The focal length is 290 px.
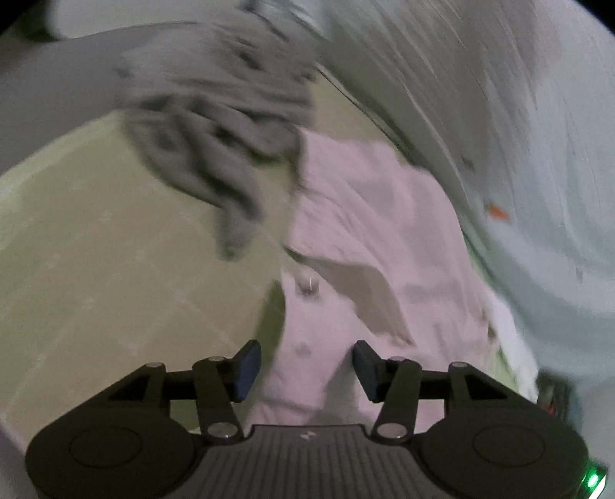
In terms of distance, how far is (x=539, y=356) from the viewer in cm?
64.7

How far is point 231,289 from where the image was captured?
195mm

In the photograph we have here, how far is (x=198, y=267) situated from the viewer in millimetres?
185

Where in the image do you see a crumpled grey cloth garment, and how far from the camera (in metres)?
(215, 127), 0.210 metres

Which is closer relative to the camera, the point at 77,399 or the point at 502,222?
the point at 77,399

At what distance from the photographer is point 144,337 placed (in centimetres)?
14.5

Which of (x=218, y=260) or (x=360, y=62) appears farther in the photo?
(x=360, y=62)

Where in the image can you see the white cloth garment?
(364, 237)

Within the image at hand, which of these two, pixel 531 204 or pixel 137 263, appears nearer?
pixel 137 263

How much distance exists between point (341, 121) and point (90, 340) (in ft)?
1.425

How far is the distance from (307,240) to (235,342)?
4.16 inches

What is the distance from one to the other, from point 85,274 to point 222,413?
13.5 cm

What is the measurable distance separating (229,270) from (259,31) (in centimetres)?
36.9

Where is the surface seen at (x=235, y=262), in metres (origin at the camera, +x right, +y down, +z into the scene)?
(-0.054, -0.007, 0.204)

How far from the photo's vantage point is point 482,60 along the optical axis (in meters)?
0.313

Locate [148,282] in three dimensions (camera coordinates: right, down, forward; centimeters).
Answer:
(-9.9, 0.6, 15.9)

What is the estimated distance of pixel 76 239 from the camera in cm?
13.5

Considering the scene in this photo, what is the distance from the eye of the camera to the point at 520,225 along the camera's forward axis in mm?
466

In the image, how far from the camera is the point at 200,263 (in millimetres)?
186
